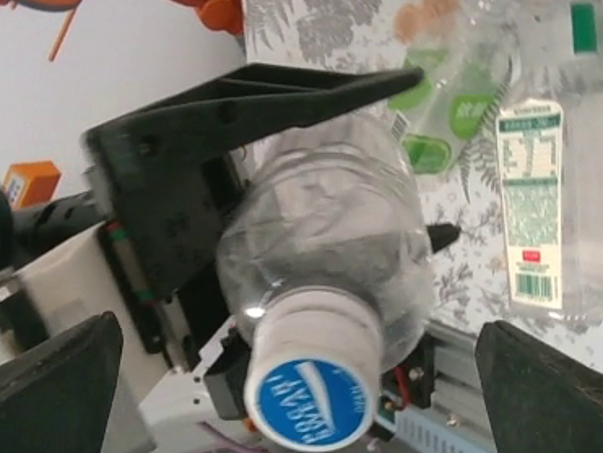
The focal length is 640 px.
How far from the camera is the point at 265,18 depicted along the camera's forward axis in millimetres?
753

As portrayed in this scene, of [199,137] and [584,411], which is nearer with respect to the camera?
[584,411]

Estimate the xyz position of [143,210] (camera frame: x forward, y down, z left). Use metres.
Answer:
(0.213, -0.005, 0.052)

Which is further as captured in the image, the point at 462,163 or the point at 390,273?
the point at 462,163

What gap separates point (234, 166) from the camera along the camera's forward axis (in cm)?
26.1

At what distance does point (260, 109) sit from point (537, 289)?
0.218m

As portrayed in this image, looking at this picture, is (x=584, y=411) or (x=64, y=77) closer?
(x=584, y=411)

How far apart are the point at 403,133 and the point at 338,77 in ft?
0.719

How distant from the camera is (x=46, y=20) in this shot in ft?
2.477

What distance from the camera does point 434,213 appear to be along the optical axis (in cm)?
52.9

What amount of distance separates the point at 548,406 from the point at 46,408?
3.29 inches

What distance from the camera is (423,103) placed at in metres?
0.438

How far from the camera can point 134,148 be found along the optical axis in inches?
7.70

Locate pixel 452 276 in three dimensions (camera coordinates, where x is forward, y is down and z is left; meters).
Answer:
(0.521, 0.041, -0.123)

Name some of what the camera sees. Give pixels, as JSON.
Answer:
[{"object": "clear bottle", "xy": [325, 242]}]

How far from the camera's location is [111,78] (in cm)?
79.9

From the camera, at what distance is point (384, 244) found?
17.0 cm
